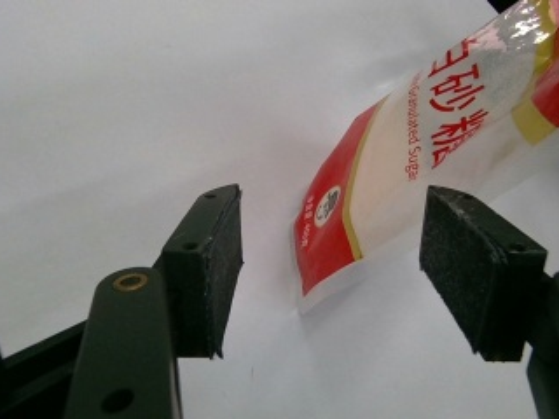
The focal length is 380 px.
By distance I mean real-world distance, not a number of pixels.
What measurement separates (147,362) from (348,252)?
107 mm

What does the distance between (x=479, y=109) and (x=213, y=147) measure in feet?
0.455

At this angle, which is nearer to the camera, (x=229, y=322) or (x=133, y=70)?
(x=229, y=322)

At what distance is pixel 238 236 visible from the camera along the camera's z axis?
0.367 feet

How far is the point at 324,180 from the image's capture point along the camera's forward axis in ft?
0.646

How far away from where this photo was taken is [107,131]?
0.196m

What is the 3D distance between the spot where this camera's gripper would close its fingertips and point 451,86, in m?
0.086

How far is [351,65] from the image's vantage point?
31.5 cm

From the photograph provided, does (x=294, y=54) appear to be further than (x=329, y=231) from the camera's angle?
Yes

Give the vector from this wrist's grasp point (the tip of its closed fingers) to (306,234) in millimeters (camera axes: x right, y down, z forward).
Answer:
(-1, 11, 79)

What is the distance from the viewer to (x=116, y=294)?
0.229ft

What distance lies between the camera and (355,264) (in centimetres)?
14.8

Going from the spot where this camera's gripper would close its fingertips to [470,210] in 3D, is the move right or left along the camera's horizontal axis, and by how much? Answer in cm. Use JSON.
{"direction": "right", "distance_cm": 2.9}

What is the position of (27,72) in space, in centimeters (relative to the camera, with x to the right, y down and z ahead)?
(-12.5, -6.8, 19.2)

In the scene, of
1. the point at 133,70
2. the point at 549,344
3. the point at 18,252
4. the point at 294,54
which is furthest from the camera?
the point at 294,54

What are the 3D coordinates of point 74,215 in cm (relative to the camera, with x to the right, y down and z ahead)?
(-9.1, 0.3, 17.1)

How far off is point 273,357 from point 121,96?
0.516ft

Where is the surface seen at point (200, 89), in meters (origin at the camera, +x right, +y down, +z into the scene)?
(-0.048, -0.073, 0.234)

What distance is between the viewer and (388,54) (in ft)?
1.146

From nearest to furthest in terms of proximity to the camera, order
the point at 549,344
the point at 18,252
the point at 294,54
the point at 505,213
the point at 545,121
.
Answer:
the point at 549,344 < the point at 545,121 < the point at 18,252 < the point at 294,54 < the point at 505,213

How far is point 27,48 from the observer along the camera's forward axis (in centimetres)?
19.8

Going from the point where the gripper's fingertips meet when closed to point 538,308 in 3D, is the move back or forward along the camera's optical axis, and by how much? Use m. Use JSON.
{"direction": "back", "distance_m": 0.041}

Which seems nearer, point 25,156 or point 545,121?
point 545,121

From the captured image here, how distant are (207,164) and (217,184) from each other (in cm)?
1.3

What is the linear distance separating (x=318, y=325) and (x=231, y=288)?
0.365 feet

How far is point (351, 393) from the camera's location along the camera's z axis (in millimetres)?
188
